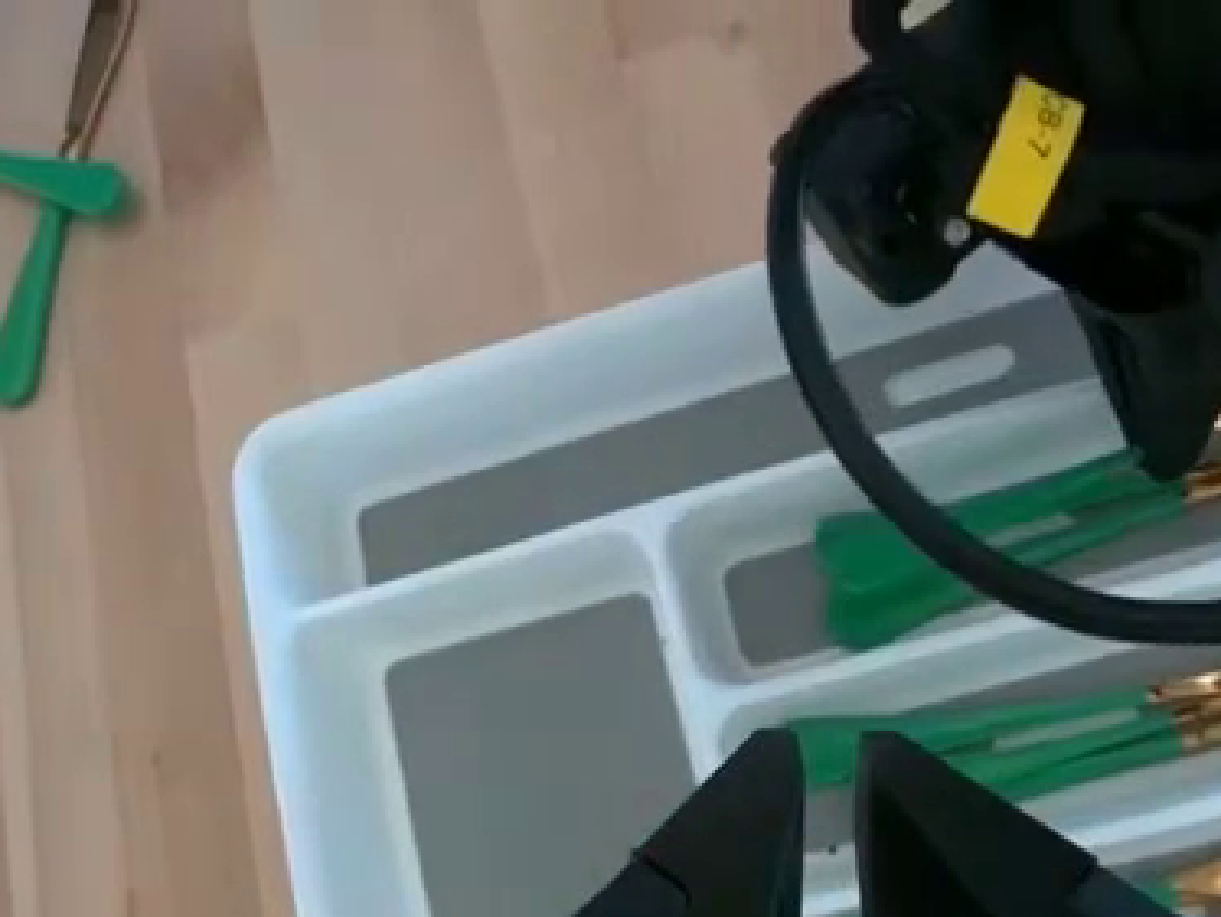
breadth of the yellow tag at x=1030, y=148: 15 millimeters
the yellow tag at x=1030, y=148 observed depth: 199 millimeters
